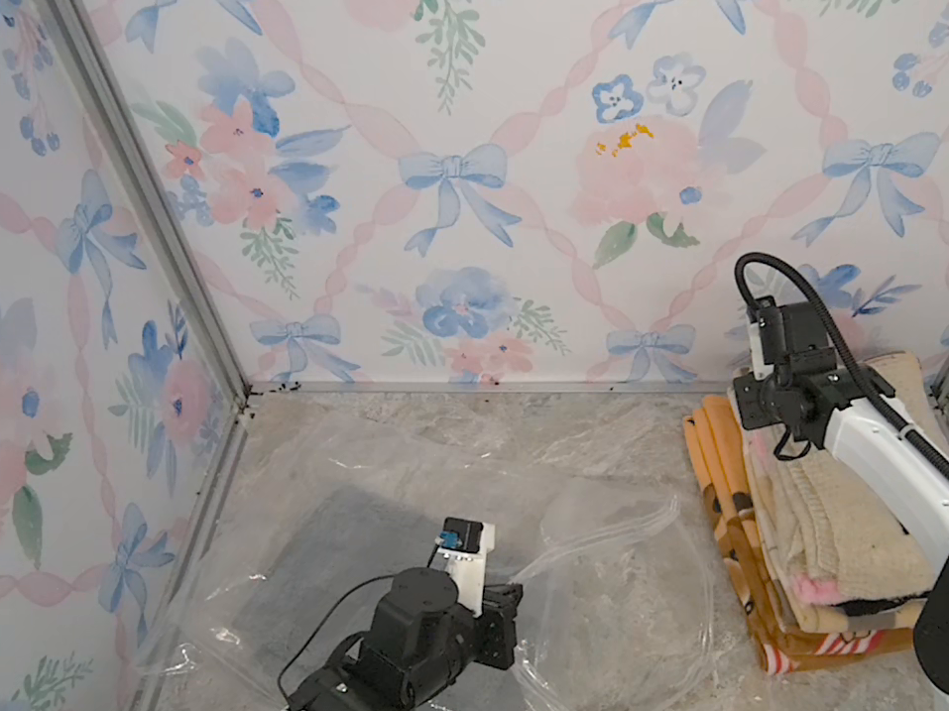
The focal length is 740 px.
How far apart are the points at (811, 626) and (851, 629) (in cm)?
4.9
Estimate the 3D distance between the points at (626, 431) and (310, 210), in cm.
56.5
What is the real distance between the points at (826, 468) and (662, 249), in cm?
40.5
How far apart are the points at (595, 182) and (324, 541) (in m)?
0.606
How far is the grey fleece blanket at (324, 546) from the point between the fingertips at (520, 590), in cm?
32.2
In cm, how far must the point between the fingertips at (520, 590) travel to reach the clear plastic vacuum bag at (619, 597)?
22.5
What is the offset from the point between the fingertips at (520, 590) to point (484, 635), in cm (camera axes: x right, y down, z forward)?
-3.1, 2.7, -9.7
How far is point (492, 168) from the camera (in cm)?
98.1
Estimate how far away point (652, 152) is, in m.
0.964
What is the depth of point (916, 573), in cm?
82.2
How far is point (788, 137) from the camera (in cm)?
95.4
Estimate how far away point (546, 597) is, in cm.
87.2
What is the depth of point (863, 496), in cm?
86.7
